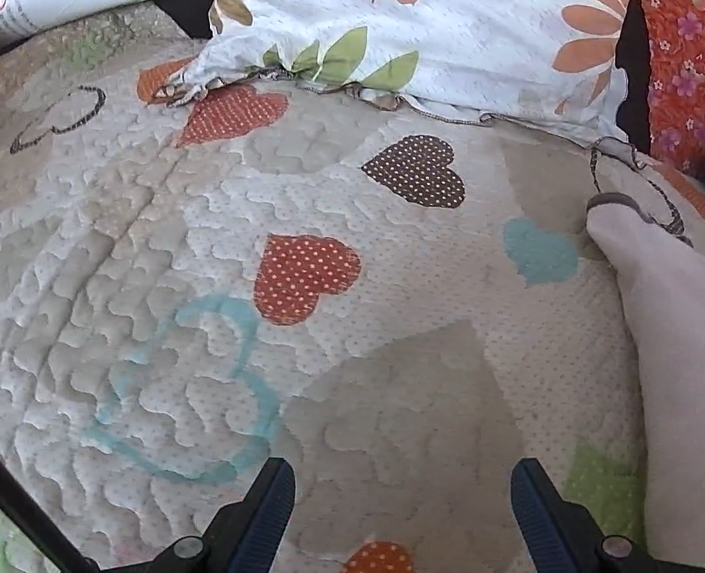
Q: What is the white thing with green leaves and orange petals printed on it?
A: It looks like a pillow with a leaf and flower print.
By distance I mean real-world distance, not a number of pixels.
Q: What's the spatial distance between the point at x=393, y=199 and the point at x=321, y=343? Reply in plain English.
A: The Euclidean distance from the point at x=393, y=199 to the point at x=321, y=343 measures 11.3 cm.
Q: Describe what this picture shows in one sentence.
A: A gripper's two dark jaws reach over a quilted bedspread printed with hearts, with patterned fabric at the far edge and a pale pink fabric item on the right.
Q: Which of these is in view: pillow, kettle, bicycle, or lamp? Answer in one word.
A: Pillow
Q: How far does the camera sit from the quilted cream bedspread at x=98, y=285? Reply in plain English.
A: The quilted cream bedspread at x=98, y=285 has a depth from the camera of 20.3 cm.
Q: Depth estimate for the point at x=393, y=199, please. Reply in plain English.
A: By my estimate, the point at x=393, y=199 is 25.8 cm from the camera.
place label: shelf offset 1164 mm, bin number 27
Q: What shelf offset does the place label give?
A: The shelf offset is 1164 mm.
